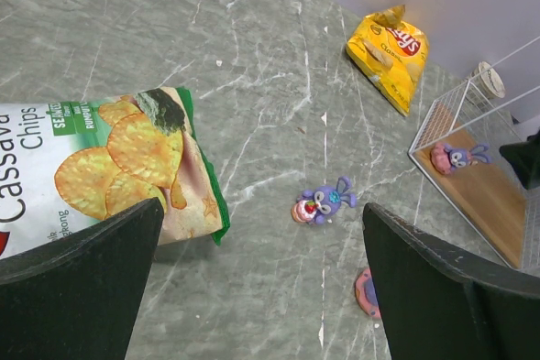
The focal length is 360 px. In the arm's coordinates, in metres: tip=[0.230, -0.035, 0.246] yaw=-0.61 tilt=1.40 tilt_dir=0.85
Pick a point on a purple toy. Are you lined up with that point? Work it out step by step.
Purple toy: at (315, 206)
Going straight down, the gripper lands at: (137, 286)
Error right in the picture ≈ 0.183 m
Error up in the picture ≈ 0.106 m
Picture right, in the arm's axes = (cos(yaw), sin(yaw)) = (cos(-0.61), sin(-0.61)) = (0.820, -0.573)
Picture up, in the arm's axes = (-sin(yaw), cos(yaw)) = (0.573, 0.820)
Move = error right · picture right + error up · picture up = 0.183 · (0.820, -0.573) + 0.106 · (0.573, 0.820) = (0.211, -0.018) m
Goal = tip + move = (0.230, -0.035) + (0.211, -0.018) = (0.441, -0.053) m
Length of the move = √(0.211² + (-0.018)²) = 0.212 m
Lined up (within 0.02 m)? 0.212 ≥ 0.02, so no
